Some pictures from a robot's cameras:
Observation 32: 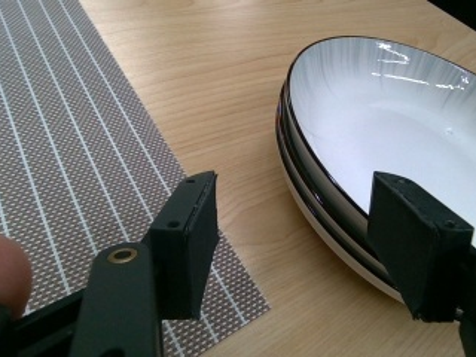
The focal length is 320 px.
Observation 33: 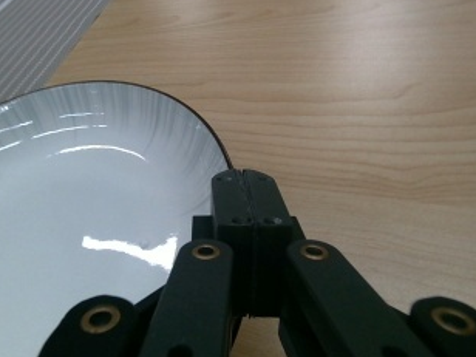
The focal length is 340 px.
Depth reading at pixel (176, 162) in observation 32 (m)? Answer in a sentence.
Relative to the camera, pixel (176, 162) in observation 32 sits at a depth of 0.172 m.
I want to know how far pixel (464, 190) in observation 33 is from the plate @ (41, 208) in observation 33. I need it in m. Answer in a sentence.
Pixel (464, 190) in observation 33 and the plate @ (41, 208) in observation 33 sit about 0.205 m from each other.
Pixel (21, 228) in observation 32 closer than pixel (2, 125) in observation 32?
yep
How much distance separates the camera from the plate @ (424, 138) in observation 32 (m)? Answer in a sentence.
The z-distance from the camera to the plate @ (424, 138) in observation 32 is 0.196 m.
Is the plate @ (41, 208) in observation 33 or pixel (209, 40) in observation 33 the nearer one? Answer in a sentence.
Of the plate @ (41, 208) in observation 33 and pixel (209, 40) in observation 33, the lower depth value goes to the plate @ (41, 208) in observation 33.
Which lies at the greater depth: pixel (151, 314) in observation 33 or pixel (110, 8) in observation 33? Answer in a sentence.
Comparing how far pixel (151, 314) in observation 33 and pixel (110, 8) in observation 33 are from the camera, the farther is pixel (110, 8) in observation 33.
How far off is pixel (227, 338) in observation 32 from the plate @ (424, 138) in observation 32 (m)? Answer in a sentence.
The actual distance between the plate @ (424, 138) in observation 32 and pixel (227, 338) in observation 32 is close to 0.167 m.
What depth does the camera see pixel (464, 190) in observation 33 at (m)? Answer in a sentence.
The estimated depth of pixel (464, 190) in observation 33 from the camera is 0.165 m.
